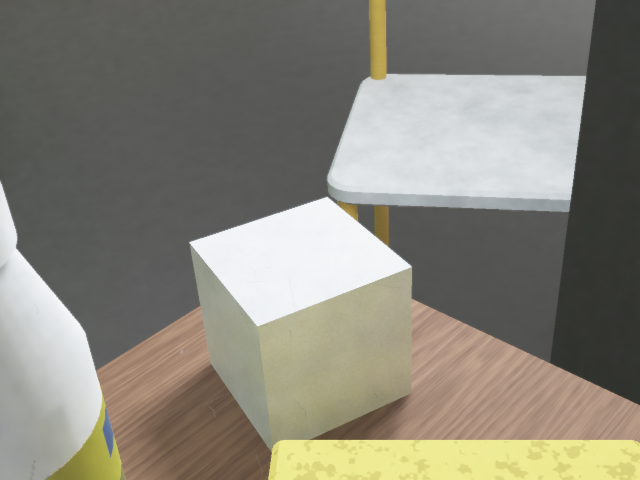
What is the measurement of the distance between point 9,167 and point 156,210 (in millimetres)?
540

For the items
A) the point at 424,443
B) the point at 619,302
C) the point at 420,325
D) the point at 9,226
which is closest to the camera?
the point at 9,226

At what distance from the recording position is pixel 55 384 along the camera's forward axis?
0.455ft

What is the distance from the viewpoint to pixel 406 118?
4.132 ft

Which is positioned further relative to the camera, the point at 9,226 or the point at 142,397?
the point at 142,397

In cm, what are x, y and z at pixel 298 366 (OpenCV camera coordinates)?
(-0.6, 3.6, 22.8)

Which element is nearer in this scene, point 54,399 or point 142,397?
point 54,399

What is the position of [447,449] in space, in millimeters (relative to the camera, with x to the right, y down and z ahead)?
(32, 52, 201)

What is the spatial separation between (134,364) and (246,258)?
0.224 feet

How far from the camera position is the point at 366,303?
0.755ft

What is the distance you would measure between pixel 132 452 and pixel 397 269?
9.8 cm

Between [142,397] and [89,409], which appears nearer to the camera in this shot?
[89,409]

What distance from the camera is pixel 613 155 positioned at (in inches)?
20.96

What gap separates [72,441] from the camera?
144 millimetres

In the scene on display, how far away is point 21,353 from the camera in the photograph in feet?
0.44

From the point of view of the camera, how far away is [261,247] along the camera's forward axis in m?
0.25

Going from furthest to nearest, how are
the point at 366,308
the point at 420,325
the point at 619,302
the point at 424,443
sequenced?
the point at 619,302 > the point at 420,325 > the point at 366,308 > the point at 424,443

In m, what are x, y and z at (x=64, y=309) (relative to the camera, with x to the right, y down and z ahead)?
(-0.048, 0.013, 0.150)

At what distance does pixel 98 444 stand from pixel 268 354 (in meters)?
0.07

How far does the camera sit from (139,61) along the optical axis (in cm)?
290.9

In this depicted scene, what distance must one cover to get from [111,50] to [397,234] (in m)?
1.69

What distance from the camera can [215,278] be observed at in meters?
0.24

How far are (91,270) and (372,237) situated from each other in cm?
162.1
